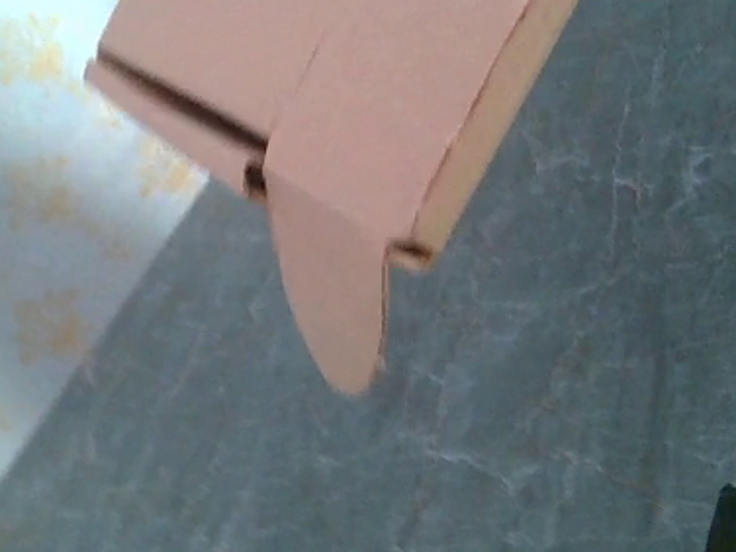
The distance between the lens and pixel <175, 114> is 6 in.
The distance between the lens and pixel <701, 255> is 11 in.
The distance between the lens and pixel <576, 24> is 16 in.
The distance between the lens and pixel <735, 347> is 10 in.
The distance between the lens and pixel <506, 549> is 11 in.
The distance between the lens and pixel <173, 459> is 16 in.
